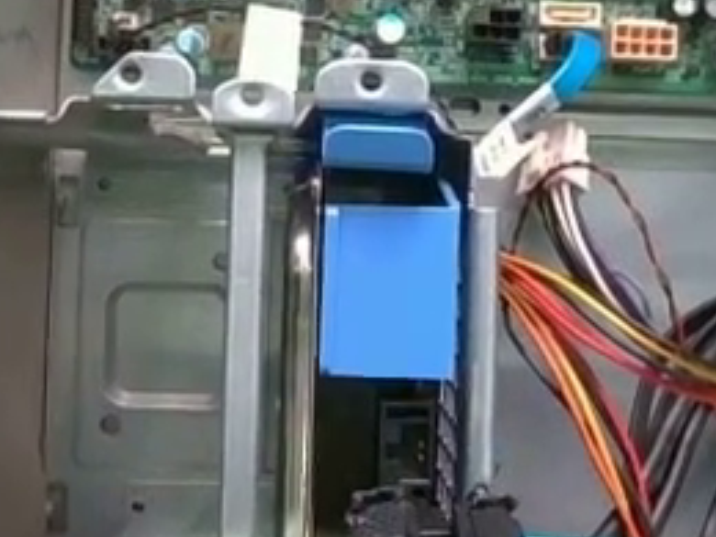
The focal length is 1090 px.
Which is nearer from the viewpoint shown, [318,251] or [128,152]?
[318,251]

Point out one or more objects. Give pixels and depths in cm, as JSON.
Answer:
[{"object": "disk", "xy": [389, 268], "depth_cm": 16.7}]

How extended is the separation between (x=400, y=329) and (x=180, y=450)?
173 millimetres

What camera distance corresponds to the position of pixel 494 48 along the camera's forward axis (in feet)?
0.998

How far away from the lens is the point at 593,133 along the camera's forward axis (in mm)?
318

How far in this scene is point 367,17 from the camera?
0.302 meters

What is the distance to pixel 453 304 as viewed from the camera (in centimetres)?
16.8

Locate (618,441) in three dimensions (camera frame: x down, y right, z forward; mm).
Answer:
(40, 61, 262)

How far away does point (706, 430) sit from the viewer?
0.331 m

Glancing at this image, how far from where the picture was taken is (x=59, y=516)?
1.055 ft

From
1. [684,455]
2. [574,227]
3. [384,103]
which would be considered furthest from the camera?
[574,227]

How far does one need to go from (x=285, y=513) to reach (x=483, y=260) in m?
0.051

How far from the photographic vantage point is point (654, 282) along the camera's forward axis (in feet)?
1.062

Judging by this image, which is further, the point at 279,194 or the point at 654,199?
the point at 654,199

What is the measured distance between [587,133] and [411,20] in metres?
0.062

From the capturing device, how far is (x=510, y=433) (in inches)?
12.88

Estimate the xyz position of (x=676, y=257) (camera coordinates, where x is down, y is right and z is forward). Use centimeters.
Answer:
(-0.4, 9.4, 32.4)

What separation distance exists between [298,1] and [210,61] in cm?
3.0
